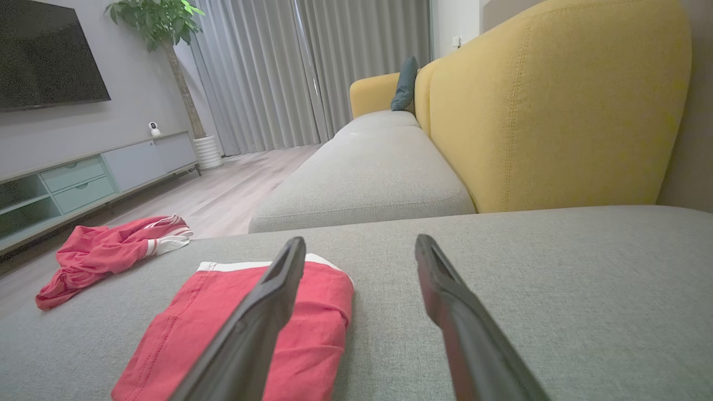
the garment located at (200, 323) camera depth ... 0.22 metres
camera range to the spot at pixel (556, 86) ... 0.43 metres
lens-to-spot at pixel (623, 335) distance ... 0.20 metres
the spot at pixel (182, 192) observed depth ... 2.47 metres
less depth (the spot at pixel (99, 39) vs the spot at pixel (636, 152)) ... The spot at pixel (636, 152)
the spot at pixel (289, 28)/the spot at pixel (96, 97) closer to camera ... The spot at pixel (96, 97)
